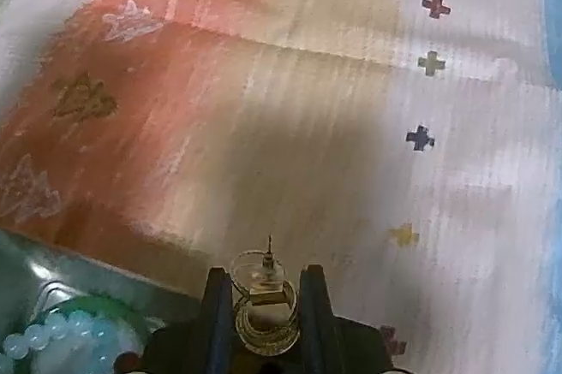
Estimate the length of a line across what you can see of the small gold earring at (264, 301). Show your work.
Real size: about 2.5 cm
Edge pixels: (262, 251), (268, 355)
Size in the image = sqrt((268 - 262)^2 + (355 - 251)^2) = 104 px
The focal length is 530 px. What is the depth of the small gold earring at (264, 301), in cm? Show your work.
Distance = focal length * real size / size in the image = 530 * 2.5 / 104 = 12.7 cm
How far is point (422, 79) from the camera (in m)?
0.298
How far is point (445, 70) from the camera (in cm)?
30.1
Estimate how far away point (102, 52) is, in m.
0.311
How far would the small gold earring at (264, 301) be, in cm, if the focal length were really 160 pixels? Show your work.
Distance = focal length * real size / size in the image = 160 * 2.5 / 104 = 3.8 cm
